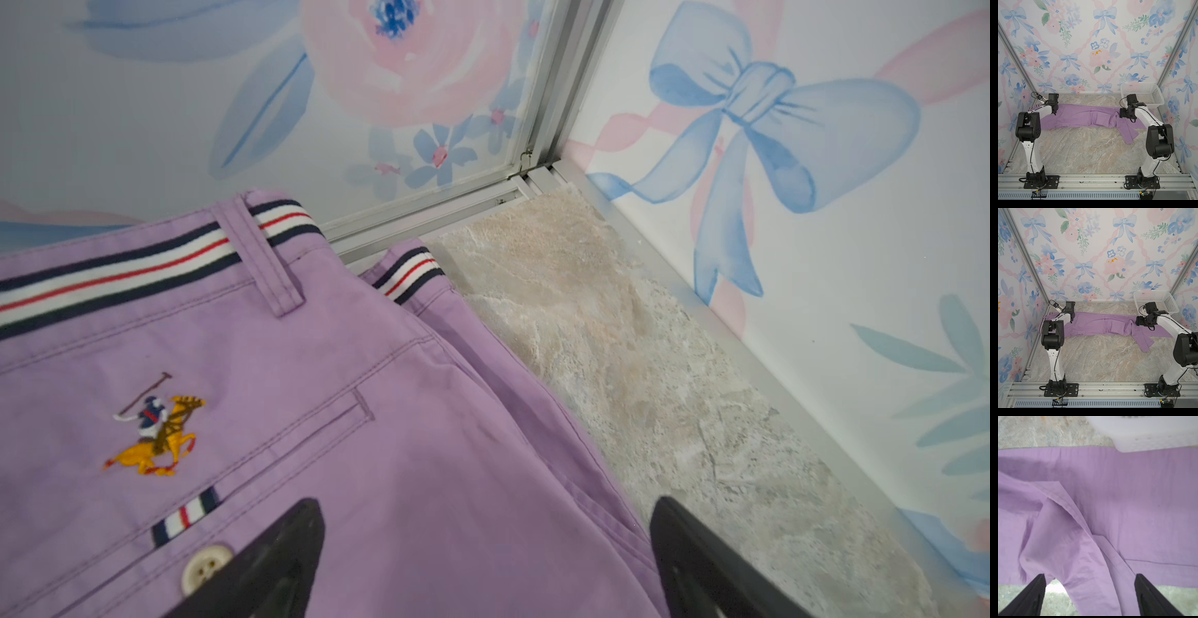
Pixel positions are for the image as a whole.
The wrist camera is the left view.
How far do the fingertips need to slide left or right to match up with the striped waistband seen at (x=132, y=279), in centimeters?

left: 14.0 cm

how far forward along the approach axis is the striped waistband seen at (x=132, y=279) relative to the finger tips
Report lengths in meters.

0.065 m

